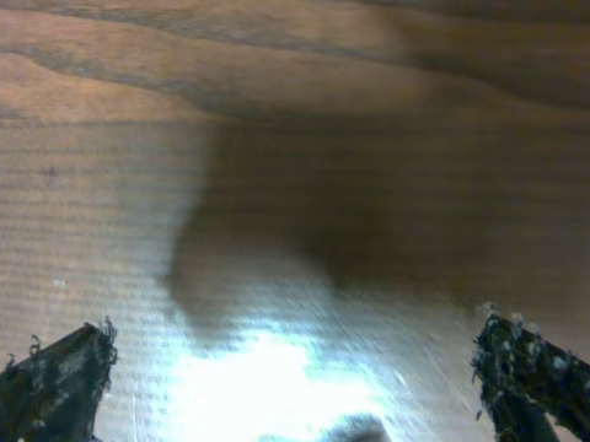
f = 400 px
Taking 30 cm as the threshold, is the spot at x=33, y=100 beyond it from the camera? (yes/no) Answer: no
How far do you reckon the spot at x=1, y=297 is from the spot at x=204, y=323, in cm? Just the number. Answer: 7.2
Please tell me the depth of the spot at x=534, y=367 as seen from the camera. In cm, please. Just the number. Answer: 8.1
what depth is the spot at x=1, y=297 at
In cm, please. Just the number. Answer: 13.1
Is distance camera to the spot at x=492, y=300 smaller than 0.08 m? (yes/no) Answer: no
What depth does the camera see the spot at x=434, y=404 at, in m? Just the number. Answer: 0.119
